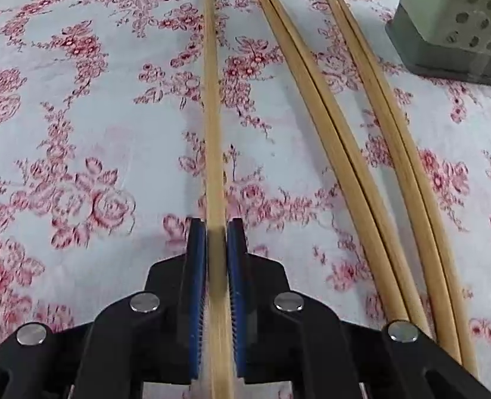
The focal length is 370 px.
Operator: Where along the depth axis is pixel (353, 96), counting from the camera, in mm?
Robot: Depth: 179 millimeters.
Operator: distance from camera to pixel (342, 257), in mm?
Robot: Around 134 millimeters.
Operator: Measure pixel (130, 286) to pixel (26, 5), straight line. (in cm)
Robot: That's roughly 20.5 centimeters.
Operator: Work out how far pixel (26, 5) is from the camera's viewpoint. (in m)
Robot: 0.191 meters, roughly.
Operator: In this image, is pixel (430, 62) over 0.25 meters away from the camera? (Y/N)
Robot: N.
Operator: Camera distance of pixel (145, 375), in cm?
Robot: 6.6 centimeters.
